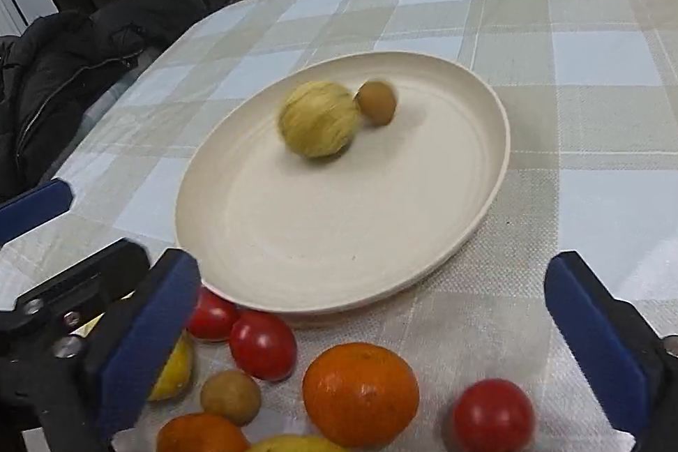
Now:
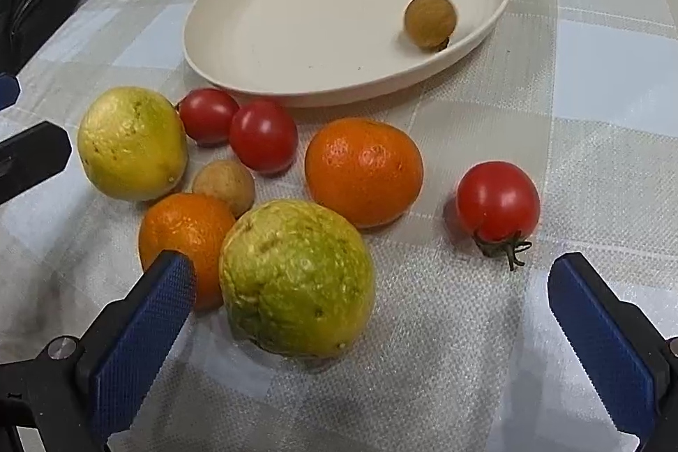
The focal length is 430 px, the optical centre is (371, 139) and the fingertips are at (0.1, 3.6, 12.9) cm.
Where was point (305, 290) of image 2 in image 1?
out of view
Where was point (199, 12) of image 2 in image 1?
[189, 187]
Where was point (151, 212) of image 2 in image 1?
[166, 428]
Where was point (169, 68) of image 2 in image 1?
[167, 242]
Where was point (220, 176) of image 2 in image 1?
[225, 395]
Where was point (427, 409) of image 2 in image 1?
out of view
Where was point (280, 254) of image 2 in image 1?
out of view
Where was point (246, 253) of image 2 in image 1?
out of view
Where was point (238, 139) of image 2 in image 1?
[238, 349]
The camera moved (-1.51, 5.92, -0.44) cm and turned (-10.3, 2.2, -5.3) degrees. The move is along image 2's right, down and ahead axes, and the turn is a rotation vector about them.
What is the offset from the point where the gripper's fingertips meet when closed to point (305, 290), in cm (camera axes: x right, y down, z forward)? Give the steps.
In image 1: out of view, so can't triangulate
Depth ≈ 11.4 cm
Right of the camera ≈ -1.9 cm
Down from the camera ≈ 4.2 cm
Offset = (right, down, depth) - fingertips = (-1.9, 4.2, 11.4) - (0.1, 3.6, 12.9) = (-2.0, 0.6, -1.5) cm
If I closed now, would that point be between the fingertips? yes
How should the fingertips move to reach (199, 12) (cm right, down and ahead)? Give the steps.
In image 1: (189, 187)
Lens distortion: too large to triangulate
Depth ≈ 26.9 cm
Right of the camera ≈ -11.9 cm
Down from the camera ≈ -8.7 cm
Offset = (right, down, depth) - fingertips = (-11.9, -8.7, 26.9) - (0.1, 3.6, 12.9) = (-12.0, -12.3, 14.0) cm
If I closed now, would that point be between the fingertips? no
